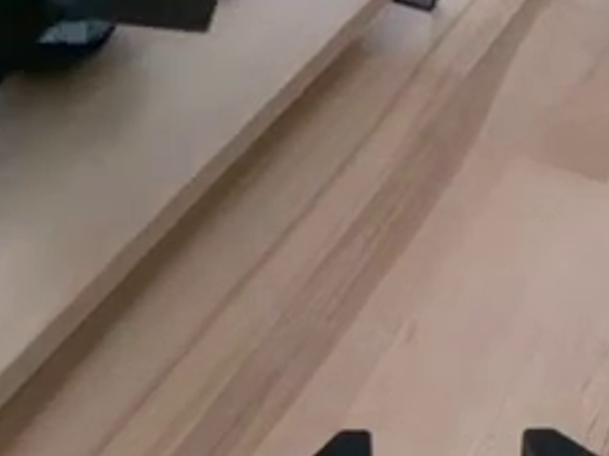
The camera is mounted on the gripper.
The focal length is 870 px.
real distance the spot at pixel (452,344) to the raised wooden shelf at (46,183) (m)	0.17
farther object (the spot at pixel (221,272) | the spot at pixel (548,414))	spot at pixel (221,272)
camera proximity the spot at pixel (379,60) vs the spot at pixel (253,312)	spot at pixel (253,312)
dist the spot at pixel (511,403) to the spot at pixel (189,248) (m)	0.16
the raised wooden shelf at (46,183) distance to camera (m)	0.35
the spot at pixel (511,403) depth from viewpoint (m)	0.32
